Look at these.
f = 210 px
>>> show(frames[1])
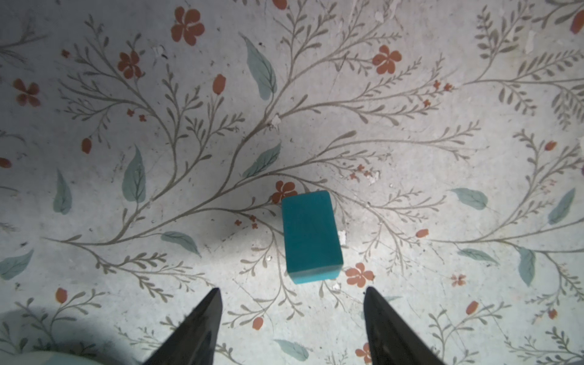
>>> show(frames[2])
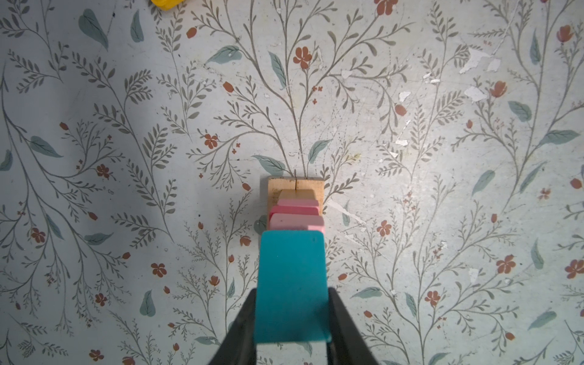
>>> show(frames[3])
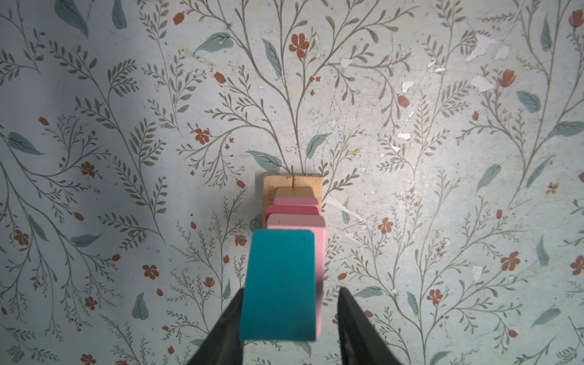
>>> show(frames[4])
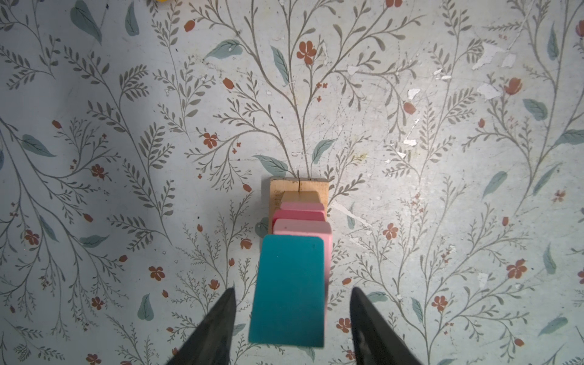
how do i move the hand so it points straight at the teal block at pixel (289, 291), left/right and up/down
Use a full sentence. The lateral and vertical move bringing the gripper in line with the teal block at pixel (289, 291) is 0.001 m to the left and 0.009 m up.
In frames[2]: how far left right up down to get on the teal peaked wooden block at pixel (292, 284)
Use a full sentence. The in-plane displacement between the gripper axis and the teal peaked wooden block at pixel (292, 284) amounts to 0.001 m to the right and 0.014 m up.
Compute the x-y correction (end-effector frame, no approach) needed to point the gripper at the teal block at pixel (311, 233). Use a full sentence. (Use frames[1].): Lining up the fingers on the teal block at pixel (311, 233) means moving them 0.012 m to the right and 0.014 m up.
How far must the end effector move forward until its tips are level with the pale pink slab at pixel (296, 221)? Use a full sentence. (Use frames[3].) The remaining forward travel before the fingers are even with the pale pink slab at pixel (296, 221) is 0.023 m.
